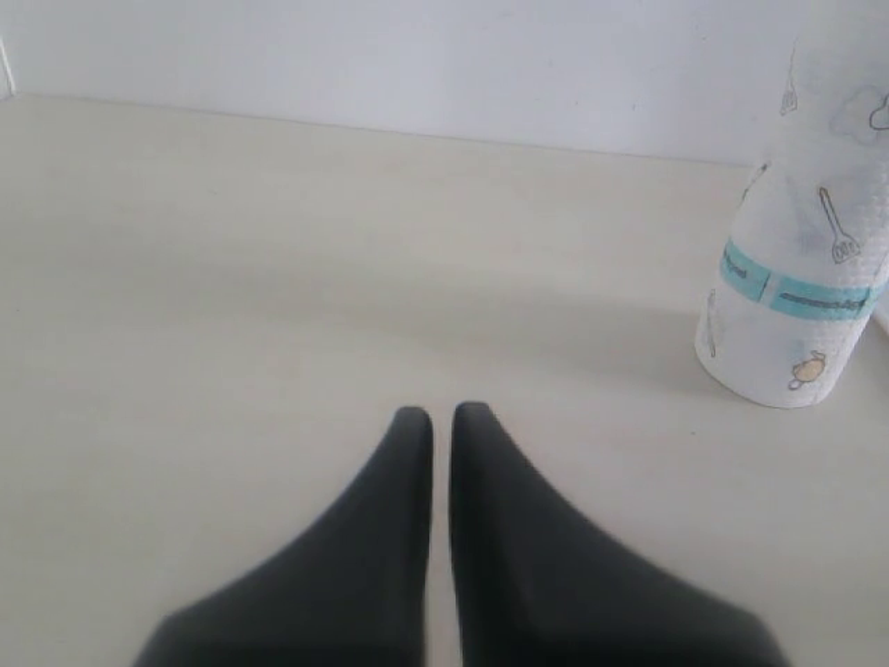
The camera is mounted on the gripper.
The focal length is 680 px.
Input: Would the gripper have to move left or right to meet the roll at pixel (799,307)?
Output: Going by the photo, right.
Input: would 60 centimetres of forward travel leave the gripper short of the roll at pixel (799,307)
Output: no
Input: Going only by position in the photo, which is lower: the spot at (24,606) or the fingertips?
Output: In the photo, the spot at (24,606) appears lower than the fingertips.
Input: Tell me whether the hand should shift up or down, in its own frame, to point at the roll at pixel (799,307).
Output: It's down.
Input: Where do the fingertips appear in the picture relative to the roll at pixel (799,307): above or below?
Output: In the picture, the fingertips are below the roll at pixel (799,307).
